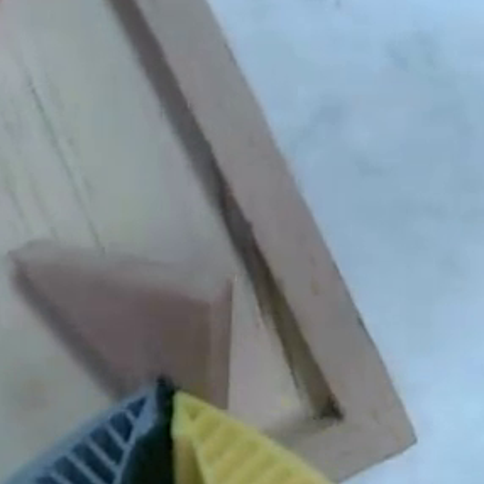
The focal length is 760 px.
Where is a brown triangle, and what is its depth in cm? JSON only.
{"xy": [143, 320], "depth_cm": 12.4}
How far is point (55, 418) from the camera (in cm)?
13.0
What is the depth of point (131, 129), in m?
0.125
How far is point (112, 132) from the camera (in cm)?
12.5
